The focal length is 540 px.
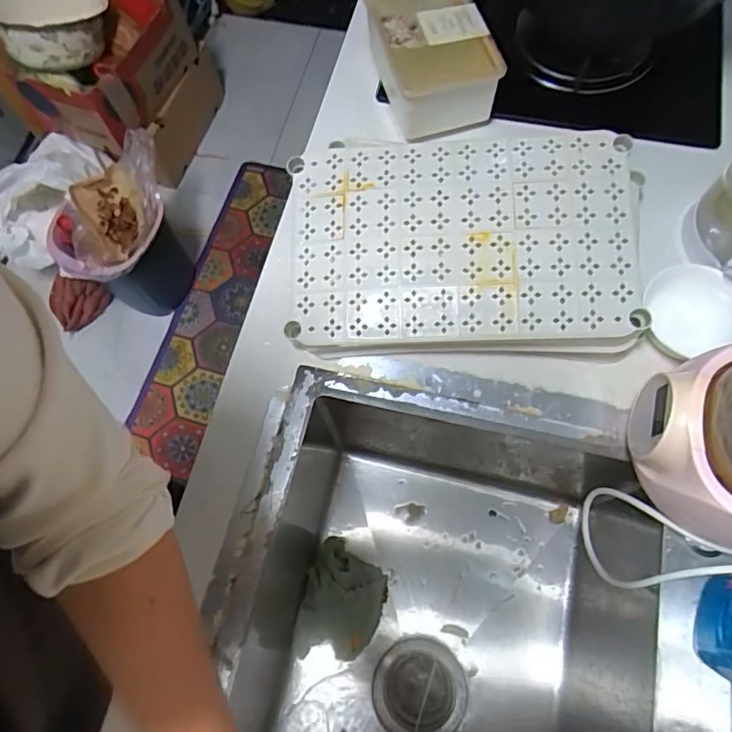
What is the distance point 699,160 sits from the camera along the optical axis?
0.615 meters

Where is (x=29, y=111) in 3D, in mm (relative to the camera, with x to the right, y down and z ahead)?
(-858, -649, 1381)

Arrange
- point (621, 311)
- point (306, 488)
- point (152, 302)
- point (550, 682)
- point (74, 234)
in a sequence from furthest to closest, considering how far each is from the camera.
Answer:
point (152, 302), point (74, 234), point (306, 488), point (550, 682), point (621, 311)

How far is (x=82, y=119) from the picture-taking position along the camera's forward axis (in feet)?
4.274

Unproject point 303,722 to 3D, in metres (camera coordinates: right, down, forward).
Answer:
(-0.073, 0.417, 0.633)

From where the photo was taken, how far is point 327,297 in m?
0.541

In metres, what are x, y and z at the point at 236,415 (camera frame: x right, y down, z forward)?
(-0.133, 0.051, 0.555)

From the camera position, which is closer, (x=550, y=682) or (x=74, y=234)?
(x=550, y=682)

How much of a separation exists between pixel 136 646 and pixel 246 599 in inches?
8.00

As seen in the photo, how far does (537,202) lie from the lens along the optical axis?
51.8 cm

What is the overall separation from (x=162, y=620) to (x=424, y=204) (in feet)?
1.371

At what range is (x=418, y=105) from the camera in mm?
601

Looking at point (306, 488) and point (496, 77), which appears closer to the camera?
point (496, 77)

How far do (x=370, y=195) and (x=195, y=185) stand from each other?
1208 mm

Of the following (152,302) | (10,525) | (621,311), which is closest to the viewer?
(10,525)

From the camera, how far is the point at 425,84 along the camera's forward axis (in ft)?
1.929

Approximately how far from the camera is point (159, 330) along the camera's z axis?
142.7 cm

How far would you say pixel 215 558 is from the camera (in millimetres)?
506

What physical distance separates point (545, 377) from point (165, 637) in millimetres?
414

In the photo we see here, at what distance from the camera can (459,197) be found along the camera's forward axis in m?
0.528

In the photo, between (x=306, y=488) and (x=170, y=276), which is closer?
(x=306, y=488)

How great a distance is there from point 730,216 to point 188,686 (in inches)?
25.28

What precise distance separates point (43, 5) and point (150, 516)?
4.460 feet
